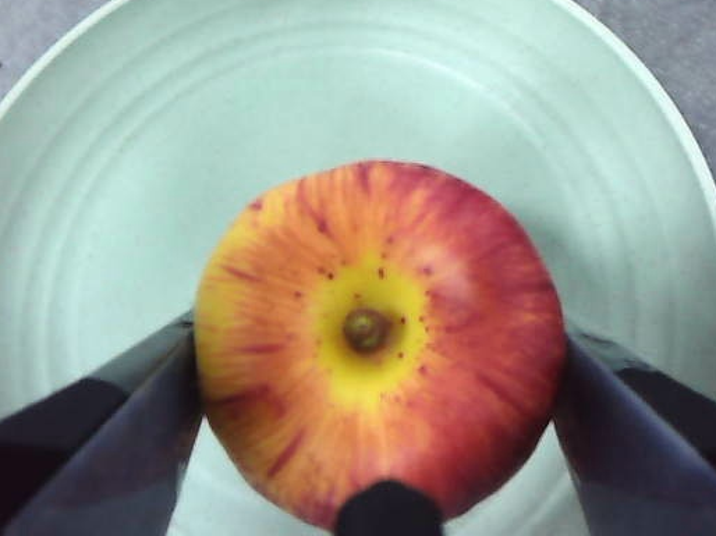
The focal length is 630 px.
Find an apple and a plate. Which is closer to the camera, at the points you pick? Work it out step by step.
Apple: at (382, 337), depth ≈ 9.8 cm
Plate: at (270, 61), depth ≈ 19.6 cm
Depths: 9.8 < 19.6
Closer to the camera: apple
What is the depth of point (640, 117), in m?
0.157
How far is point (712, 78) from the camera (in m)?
0.181
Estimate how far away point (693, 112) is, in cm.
17.8
